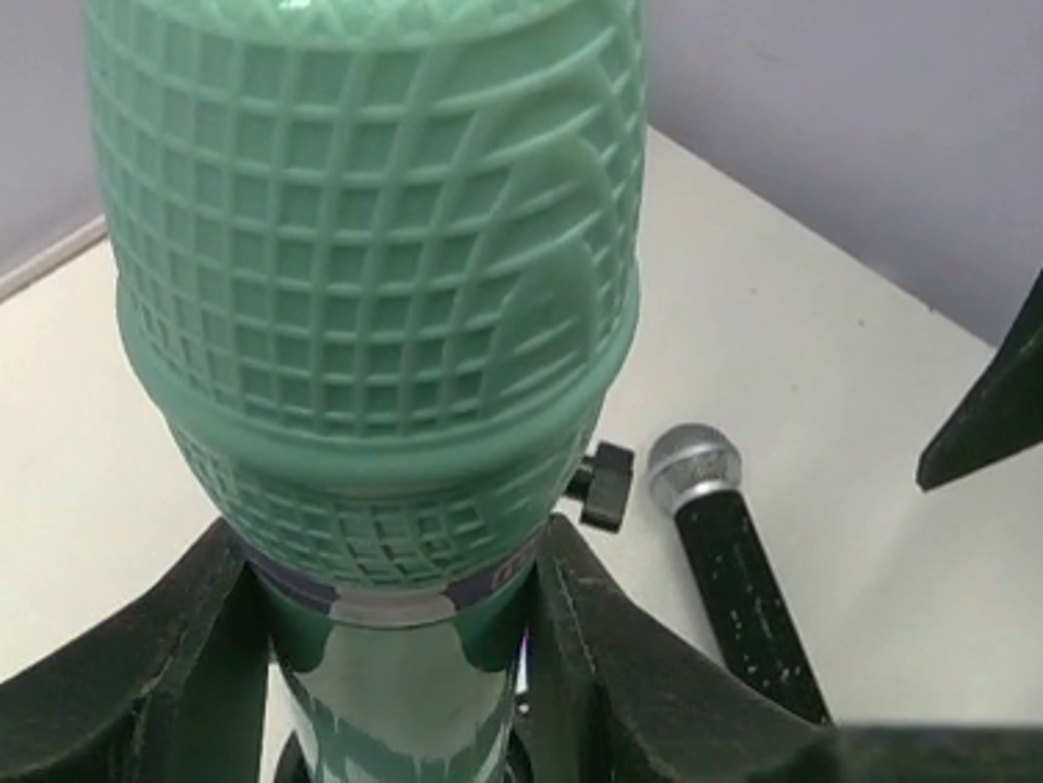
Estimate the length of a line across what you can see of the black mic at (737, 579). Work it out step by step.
Actual span ≈ 3.8 cm
Edges: (700, 593), (771, 568)
Span in the image = √((771 − 700)² + (593 − 568)²) = 75 px
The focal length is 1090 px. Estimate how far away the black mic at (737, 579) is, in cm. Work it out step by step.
Depth = focal length × actual span / span in the image = 1090 × 3.8 / 75 = 55.2 cm
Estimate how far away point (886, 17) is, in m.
0.66
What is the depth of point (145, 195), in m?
0.07
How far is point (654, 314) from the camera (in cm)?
69.2
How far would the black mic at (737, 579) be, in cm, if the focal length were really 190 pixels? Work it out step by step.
Depth = focal length × actual span / span in the image = 190 × 3.8 / 75 = 9.6 cm
